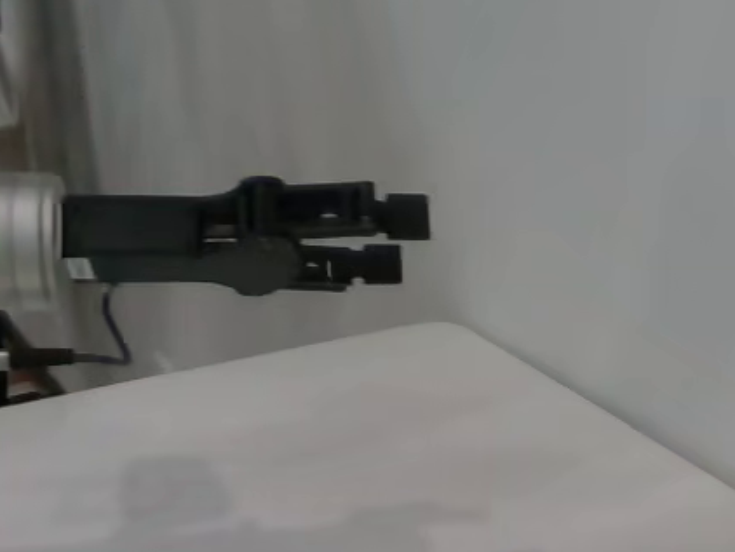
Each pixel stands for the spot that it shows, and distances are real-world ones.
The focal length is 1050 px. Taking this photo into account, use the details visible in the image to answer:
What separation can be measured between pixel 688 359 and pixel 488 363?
0.601 feet

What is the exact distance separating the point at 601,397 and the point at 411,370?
0.458 ft

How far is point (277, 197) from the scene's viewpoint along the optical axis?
394 mm

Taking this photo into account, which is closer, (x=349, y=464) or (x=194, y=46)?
(x=349, y=464)

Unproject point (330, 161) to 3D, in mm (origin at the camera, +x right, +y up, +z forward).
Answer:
(-35, 109, 1005)

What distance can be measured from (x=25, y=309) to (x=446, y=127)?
18.90 inches

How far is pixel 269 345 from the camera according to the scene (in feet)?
4.033

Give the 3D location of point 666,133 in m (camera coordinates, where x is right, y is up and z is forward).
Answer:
(0.175, 0.084, 0.613)

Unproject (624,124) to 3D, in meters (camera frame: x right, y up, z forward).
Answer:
(0.158, 0.093, 0.644)

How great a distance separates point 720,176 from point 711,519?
19.2 centimetres

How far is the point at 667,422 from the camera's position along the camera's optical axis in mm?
660

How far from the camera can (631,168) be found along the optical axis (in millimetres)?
646

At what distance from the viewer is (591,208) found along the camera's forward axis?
0.686 m

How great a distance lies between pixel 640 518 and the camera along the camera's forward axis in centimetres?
58.5

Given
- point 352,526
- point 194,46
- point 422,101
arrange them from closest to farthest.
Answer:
point 352,526 → point 422,101 → point 194,46

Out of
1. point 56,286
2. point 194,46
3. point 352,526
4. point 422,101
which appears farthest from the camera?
point 194,46

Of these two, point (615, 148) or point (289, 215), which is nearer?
point (289, 215)

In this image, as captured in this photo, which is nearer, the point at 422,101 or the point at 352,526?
the point at 352,526

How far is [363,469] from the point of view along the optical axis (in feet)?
2.086

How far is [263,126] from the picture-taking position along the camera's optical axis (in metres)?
1.127

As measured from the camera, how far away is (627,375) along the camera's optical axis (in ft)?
2.245

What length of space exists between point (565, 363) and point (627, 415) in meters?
0.067

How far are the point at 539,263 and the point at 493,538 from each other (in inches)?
9.50
